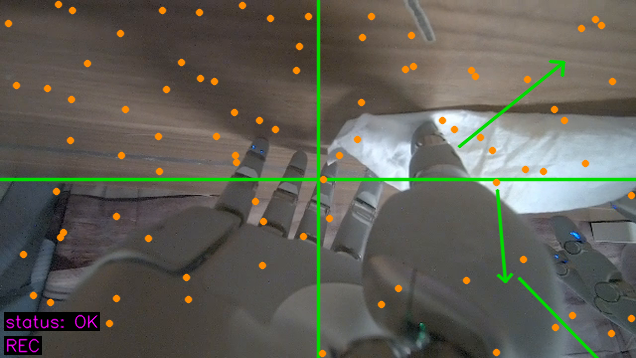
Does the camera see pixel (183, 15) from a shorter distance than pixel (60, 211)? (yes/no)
yes
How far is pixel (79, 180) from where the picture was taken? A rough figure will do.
416 mm
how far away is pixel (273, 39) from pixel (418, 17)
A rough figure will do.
53 mm
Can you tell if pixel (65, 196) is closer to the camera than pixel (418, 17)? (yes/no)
no
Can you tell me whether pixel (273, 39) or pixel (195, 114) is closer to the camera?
pixel (273, 39)
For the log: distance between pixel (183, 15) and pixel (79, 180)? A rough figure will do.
532 mm
